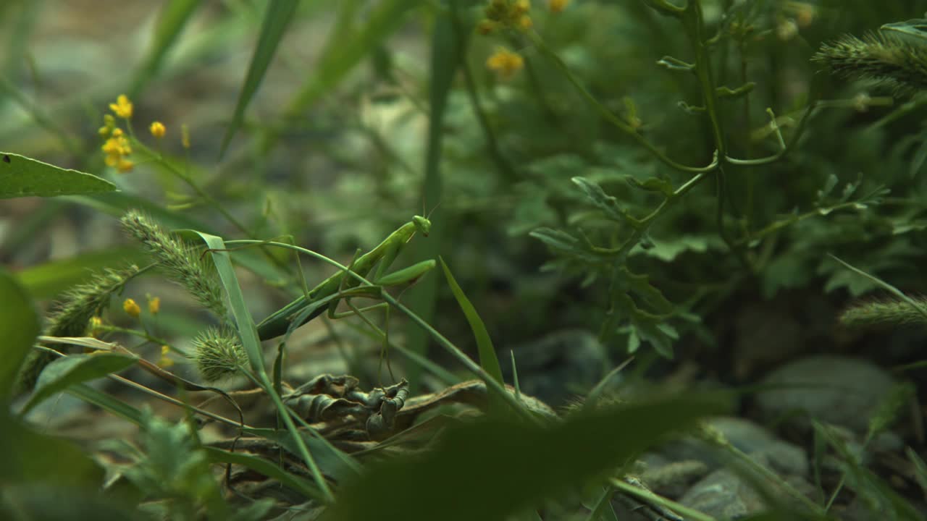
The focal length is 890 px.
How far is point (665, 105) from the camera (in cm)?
43.4
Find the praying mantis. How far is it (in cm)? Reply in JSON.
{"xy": [360, 269], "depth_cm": 31.3}
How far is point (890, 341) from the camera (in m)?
0.39
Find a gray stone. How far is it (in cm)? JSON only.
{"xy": [825, 391], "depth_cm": 37.3}
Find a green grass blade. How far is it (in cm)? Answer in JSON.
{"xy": [434, 181], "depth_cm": 40.4}
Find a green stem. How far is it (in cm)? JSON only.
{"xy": [611, 115], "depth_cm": 33.6}
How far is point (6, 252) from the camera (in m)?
0.53
